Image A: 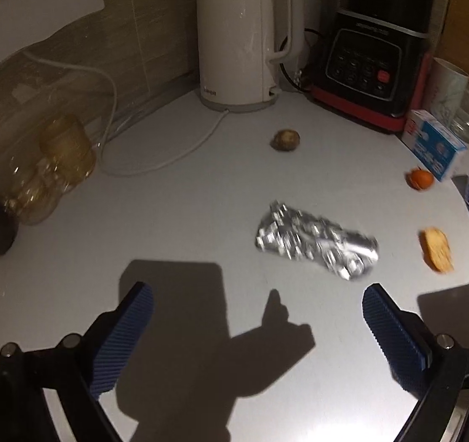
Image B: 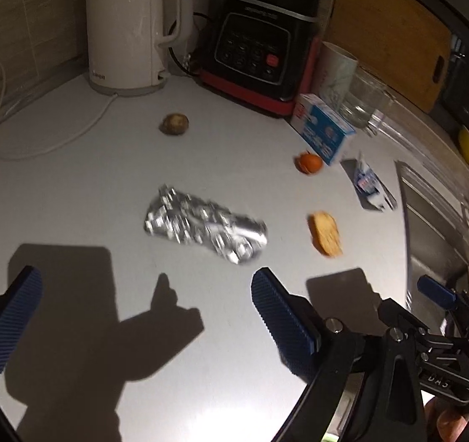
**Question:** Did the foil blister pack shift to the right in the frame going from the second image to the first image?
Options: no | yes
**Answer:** yes

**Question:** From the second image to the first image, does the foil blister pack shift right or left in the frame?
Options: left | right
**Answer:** right

